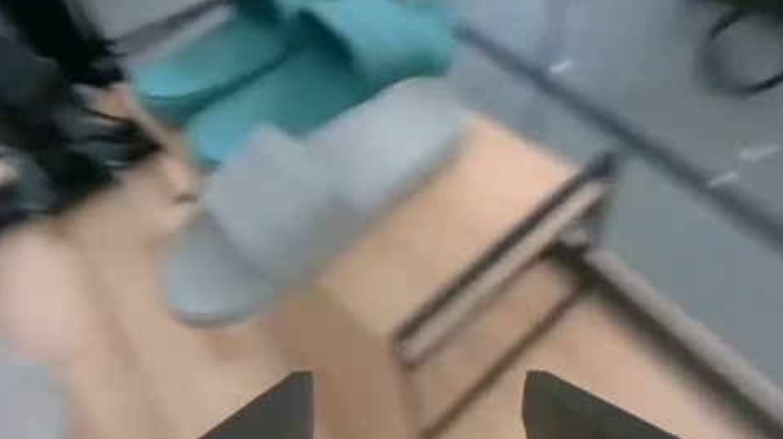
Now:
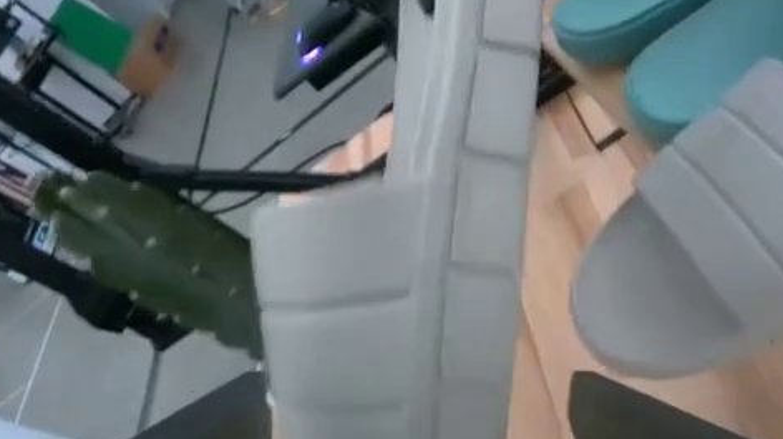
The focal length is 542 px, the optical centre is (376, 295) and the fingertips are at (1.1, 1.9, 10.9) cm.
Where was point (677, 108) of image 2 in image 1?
[223, 152]
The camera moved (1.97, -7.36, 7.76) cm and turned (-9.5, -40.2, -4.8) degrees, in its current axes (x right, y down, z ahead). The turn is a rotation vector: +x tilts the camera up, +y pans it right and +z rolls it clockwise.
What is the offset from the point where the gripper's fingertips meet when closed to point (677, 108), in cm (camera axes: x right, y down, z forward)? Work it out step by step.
Match in image 1: (223, 152)
Lens distortion: small
Corrected for the turn = (223, 152) rotated by (9.5, 40.2, 4.8) degrees = (645, 37)
Disparity in y = 37 - 108 = -71 px
Pixels from centre = 37 - 295 = -258 px
Depth = (focal length * move down - pixels from centre * move ahead) / disparity = (542 * (-7.36) - (-258) * 7.76) / (-71) = (-3989.12 - (-2002.08)) / (-71) = -1987.04 / (-71) = 28.0 cm
Right of the camera: about 15.8 cm
Down from the camera: about -9.8 cm
From the fingertips = (right, down, depth) - fingertips = (15.8, -9.8, 28.0) - (1.1, 1.9, 10.9) = (14.7, -11.7, 17.1) cm
Is that point where the fingertips would close? no
